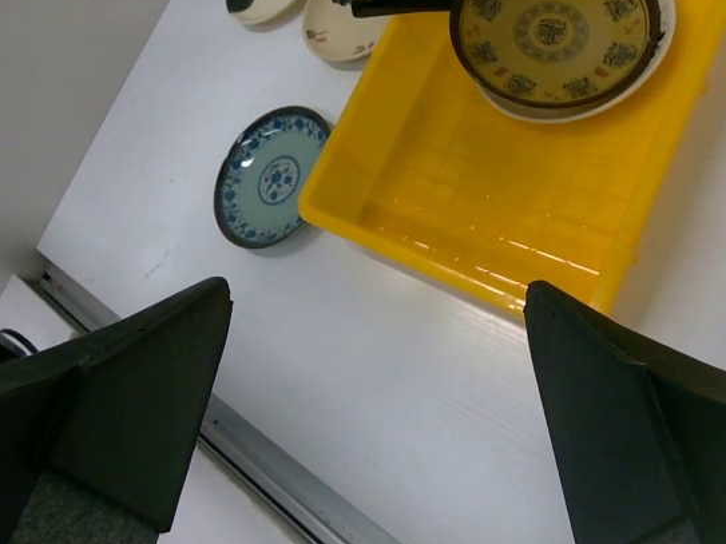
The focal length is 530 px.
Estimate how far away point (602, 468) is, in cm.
9.2
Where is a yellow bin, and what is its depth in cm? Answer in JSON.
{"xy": [488, 201], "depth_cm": 40.6}
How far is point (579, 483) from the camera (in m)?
0.104
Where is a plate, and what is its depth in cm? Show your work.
Location: (266, 167)
Opposite edges: (247, 248), (287, 106)
Apparent span = sqrt((287 - 247)**2 + (248 - 106)**2) = 148 px
Physical span ~ 15.0 cm
Depth = focal length * physical span / apparent span = 530 * 15.0 / 148 = 53.7 cm
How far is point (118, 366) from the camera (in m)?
0.090
